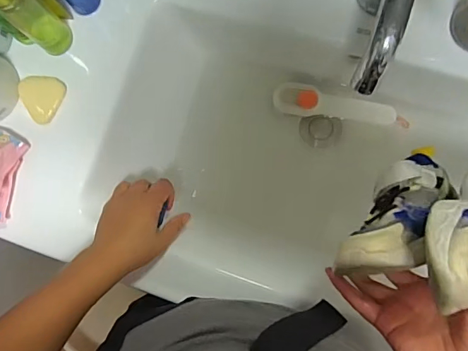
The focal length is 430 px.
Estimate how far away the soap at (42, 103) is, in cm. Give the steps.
Edge pixels: (42, 76), (42, 125)
Real size: about 6.3 cm
Size in the image = 125 - 76 = 49 px
Distance = focal length * real size / size in the image = 430 * 6.3 / 49 = 55.3 cm
